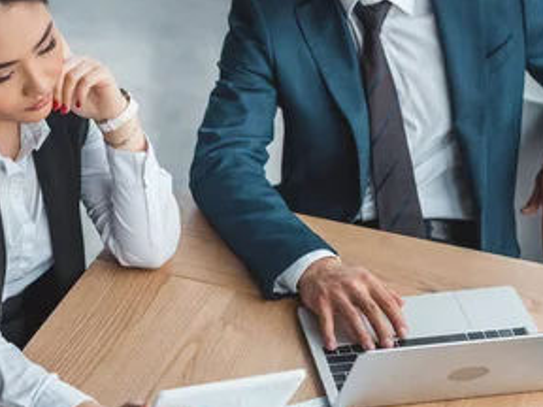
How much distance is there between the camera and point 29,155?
77.8 inches

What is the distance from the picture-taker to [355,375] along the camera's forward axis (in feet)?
5.36

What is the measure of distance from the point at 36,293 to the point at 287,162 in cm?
56

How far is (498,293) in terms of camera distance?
1925 millimetres

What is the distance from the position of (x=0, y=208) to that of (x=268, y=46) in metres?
0.57

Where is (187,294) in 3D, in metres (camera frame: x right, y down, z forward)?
(-0.12, 0.14, 1.94)

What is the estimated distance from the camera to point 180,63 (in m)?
4.26

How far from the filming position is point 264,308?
1.91m

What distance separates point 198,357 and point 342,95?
64cm

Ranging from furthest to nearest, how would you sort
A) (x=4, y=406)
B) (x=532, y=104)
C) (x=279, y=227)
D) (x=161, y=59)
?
1. (x=161, y=59)
2. (x=532, y=104)
3. (x=279, y=227)
4. (x=4, y=406)

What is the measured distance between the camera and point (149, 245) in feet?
6.37

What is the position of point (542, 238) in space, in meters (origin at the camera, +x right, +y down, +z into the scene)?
(0.47, 0.06, 2.35)

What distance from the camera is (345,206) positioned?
2.39m

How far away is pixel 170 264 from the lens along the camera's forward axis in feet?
6.57

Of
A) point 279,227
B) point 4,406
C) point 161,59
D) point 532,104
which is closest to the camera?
point 4,406

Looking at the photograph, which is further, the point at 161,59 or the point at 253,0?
the point at 161,59

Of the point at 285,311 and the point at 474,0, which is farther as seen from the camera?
the point at 474,0

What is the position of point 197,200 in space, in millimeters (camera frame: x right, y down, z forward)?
(-121, -5, 2122)

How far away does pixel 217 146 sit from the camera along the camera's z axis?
2.18m

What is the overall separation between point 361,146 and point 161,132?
1710 millimetres

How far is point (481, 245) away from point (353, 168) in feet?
0.86

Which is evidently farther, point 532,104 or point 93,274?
point 532,104

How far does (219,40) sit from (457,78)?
2190mm
